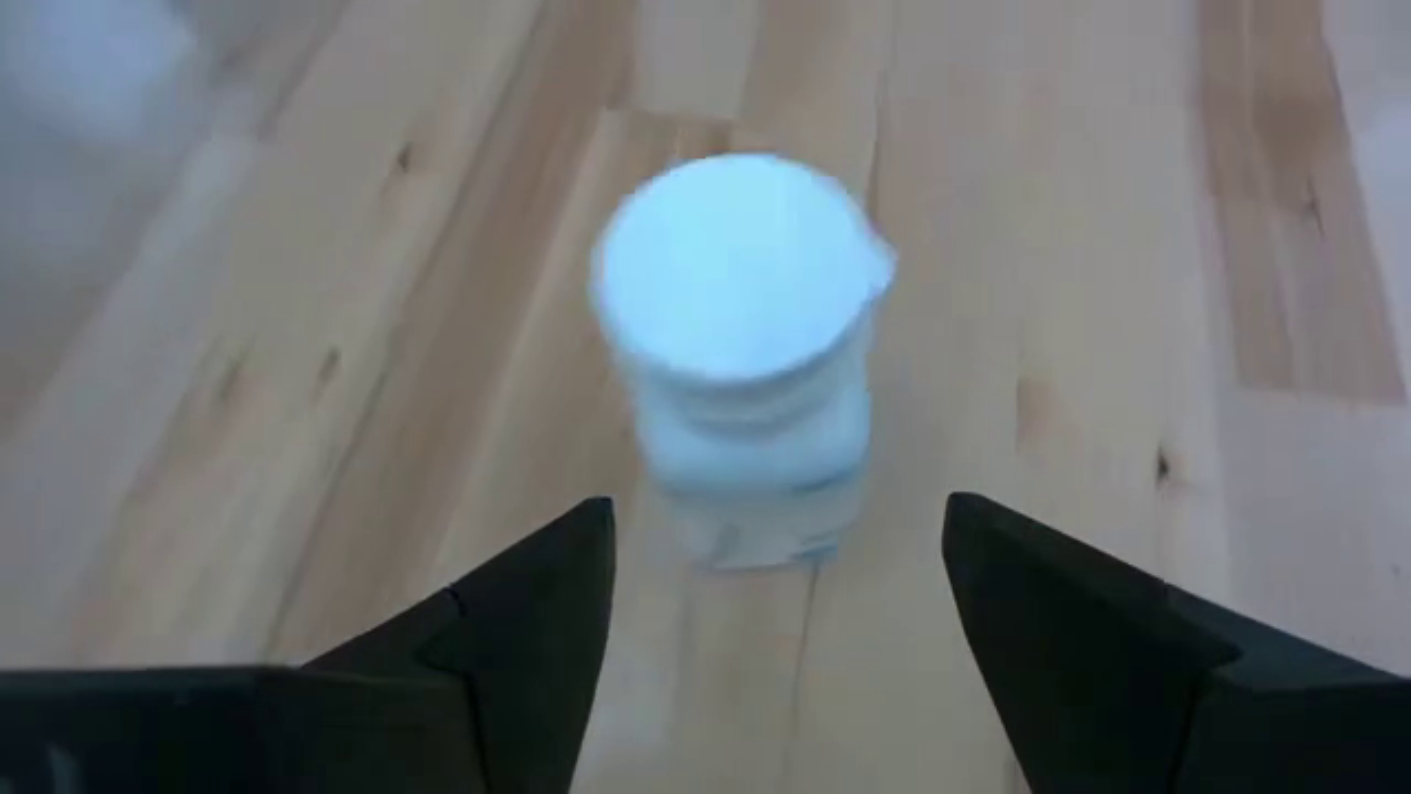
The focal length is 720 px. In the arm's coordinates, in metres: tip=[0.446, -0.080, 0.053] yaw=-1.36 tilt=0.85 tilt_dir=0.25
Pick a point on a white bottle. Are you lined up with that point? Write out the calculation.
White bottle: pixel (739, 351)
Spot straight below the gripper: (771, 610)
Error right in the picture ~ -0.004 m
Error up in the picture ~ 0.013 m
Picture right, in the arm's axes = (cos(yaw), sin(yaw)) = (cos(-1.36), sin(-1.36)) = (0.209, -0.978)
Picture up, in the arm's axes = (-sin(yaw), cos(yaw)) = (0.978, 0.209)
Move = error right * picture right + error up * picture up = -0.004 * (0.209, -0.978) + 0.013 * (0.978, 0.209) = (0.012, 0.007) m
New position = tip + move = (0.446, -0.080) + (0.012, 0.007) = (0.458, -0.073) m
Length of the move = sqrt(0.012**2 + 0.007**2) = 0.014 m
Lined up (within 0.02 m)? 0.014 < 0.02, so yes
